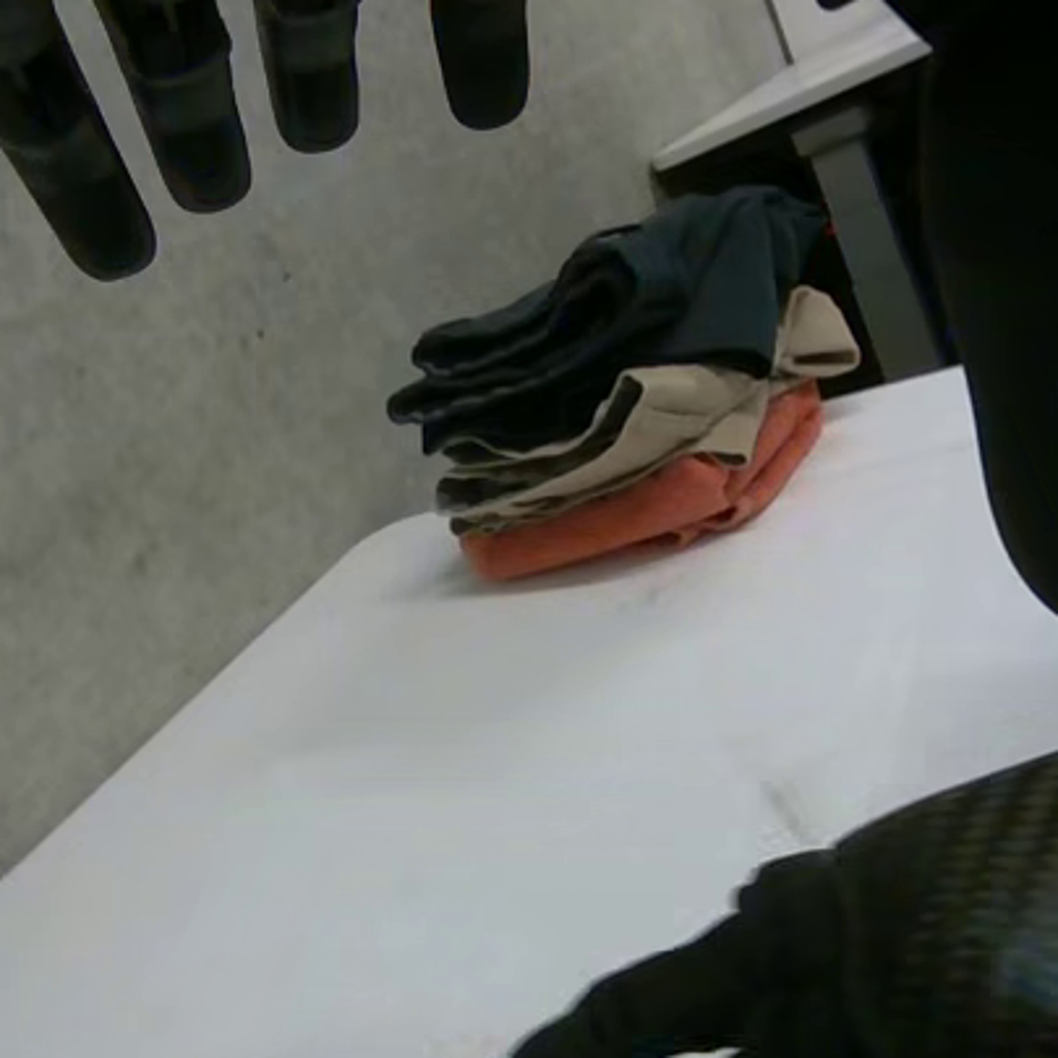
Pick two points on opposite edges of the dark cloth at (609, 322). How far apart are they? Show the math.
Physical size: about 24.5 cm
Opposite edges: (416, 382), (803, 263)
Size in pixels = sqrt((803 - 416)^2 + (382 - 263)^2) = 405 px
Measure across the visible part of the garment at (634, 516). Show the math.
Physical size: about 22.8 cm
Opposite edges: (493, 579), (818, 435)
Size in pixels = sqrt((818 - 493)^2 + (579 - 435)^2) = 355 px
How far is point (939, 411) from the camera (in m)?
0.625
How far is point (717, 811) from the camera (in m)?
0.387
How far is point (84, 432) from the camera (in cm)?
74.9
